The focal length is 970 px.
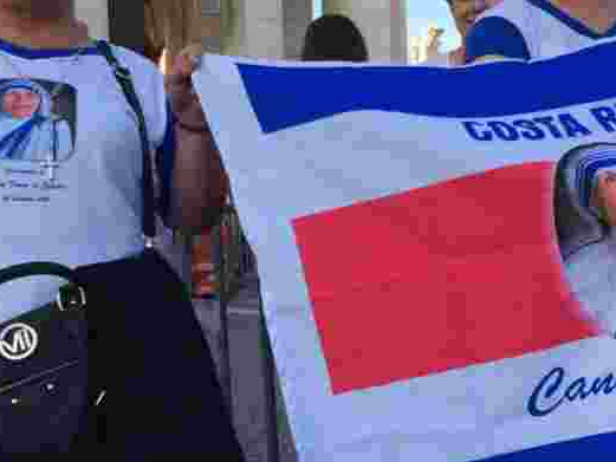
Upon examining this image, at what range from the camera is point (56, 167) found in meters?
1.84

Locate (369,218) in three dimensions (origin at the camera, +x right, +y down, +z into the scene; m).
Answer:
(0.12, -0.02, 1.84)

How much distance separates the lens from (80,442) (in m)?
1.74

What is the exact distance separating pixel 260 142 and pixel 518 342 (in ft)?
2.02

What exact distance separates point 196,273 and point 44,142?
151 inches

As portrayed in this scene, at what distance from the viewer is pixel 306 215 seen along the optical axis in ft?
6.04

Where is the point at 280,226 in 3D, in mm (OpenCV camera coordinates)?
(-50, -9, 1834)

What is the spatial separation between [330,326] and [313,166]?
1.01 ft

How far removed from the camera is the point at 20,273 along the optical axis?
5.88 feet

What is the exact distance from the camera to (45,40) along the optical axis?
2020 millimetres

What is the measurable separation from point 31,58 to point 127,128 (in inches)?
9.4

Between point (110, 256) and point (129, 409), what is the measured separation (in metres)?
0.30

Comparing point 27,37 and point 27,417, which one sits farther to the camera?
point 27,37

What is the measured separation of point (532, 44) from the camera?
2095 millimetres

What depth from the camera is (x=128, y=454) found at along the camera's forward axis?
178 centimetres

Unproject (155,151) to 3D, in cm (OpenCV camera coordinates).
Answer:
(-31, -16, 203)

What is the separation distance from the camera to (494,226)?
1.81m

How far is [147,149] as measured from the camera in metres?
1.97

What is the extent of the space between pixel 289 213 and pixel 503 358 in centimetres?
48
